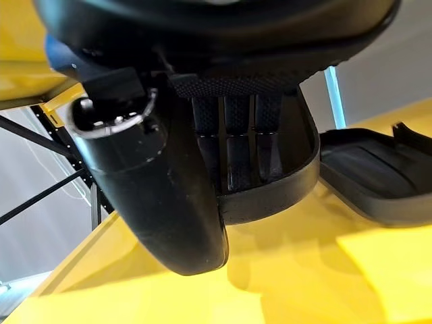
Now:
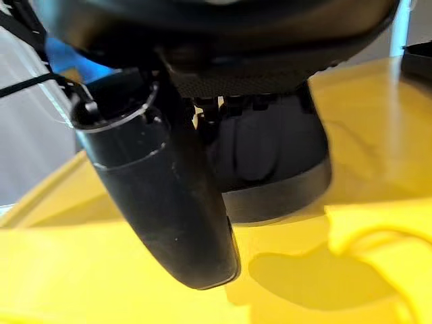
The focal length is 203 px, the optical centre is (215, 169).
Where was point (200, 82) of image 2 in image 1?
on the gripper
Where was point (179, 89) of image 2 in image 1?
on the gripper
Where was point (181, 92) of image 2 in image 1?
on the gripper
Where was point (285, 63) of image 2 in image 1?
on the gripper
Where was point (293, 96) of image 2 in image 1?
on the gripper
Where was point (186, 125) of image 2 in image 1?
on the gripper
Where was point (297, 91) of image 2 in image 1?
on the gripper
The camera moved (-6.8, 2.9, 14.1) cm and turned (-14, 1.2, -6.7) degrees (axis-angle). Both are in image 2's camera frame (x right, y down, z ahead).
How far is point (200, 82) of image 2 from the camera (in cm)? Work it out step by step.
Match in image 1: it moves with the camera, so can't triangulate
Depth by eye ≈ 5.9 cm
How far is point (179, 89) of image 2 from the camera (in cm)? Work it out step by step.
Match in image 1: it moves with the camera, so can't triangulate
Depth by eye ≈ 6.3 cm
